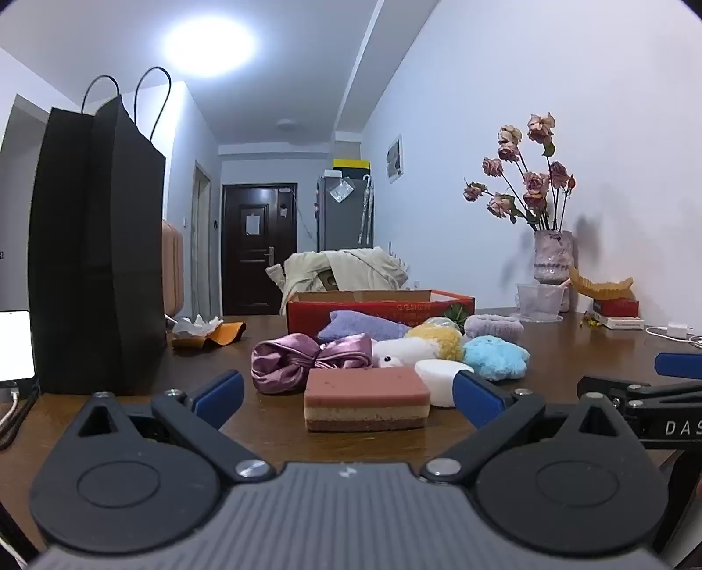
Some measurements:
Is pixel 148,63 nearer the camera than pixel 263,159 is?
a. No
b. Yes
b
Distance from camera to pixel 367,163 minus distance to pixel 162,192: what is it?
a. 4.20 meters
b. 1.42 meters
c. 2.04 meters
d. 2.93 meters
d
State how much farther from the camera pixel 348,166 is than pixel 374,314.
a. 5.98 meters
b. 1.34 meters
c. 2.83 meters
c
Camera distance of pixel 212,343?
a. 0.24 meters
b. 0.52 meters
b
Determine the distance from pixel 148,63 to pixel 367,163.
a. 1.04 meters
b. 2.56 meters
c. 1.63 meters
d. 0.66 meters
b
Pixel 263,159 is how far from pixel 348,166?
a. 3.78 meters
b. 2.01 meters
b
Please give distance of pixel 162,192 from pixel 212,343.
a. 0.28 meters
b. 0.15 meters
a
